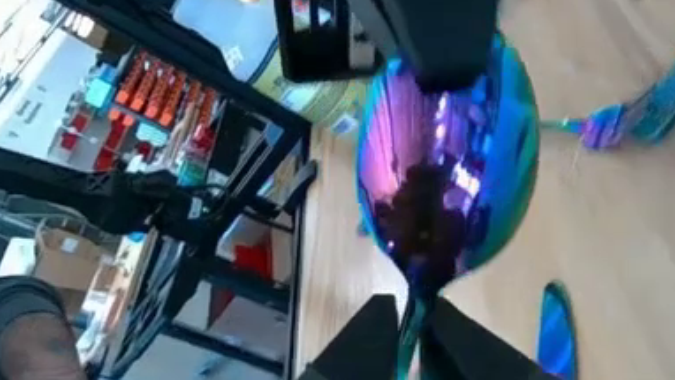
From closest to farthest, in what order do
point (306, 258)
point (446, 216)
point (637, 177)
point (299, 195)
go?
point (446, 216) → point (637, 177) → point (306, 258) → point (299, 195)

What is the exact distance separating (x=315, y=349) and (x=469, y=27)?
1.182ft

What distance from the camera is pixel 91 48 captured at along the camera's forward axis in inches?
179.21

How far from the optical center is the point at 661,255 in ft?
0.69

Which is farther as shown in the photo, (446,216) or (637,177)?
(637,177)

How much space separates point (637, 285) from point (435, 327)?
16.1cm

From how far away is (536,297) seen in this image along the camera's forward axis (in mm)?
256

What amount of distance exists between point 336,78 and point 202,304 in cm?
211.5

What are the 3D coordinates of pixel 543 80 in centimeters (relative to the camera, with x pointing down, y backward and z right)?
(-6.2, -32.6, 11.7)

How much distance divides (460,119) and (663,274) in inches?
6.34

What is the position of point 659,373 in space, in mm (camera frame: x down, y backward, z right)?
(63, -190, 111)

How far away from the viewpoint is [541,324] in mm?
244

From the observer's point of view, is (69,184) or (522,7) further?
(69,184)

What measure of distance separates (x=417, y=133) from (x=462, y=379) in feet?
0.13

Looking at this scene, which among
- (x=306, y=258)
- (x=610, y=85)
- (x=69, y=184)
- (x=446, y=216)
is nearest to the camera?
(x=446, y=216)

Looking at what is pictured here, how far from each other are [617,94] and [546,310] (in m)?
0.11

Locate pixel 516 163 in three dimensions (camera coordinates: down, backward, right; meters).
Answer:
(-0.004, -0.090, 0.028)

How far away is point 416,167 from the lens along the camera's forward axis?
0.09 m

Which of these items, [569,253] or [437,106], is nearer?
[437,106]

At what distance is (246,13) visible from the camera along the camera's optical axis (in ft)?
1.57

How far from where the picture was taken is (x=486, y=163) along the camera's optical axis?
0.292ft

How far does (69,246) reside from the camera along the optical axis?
168.84 inches

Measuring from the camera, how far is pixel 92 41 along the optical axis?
14.933 feet
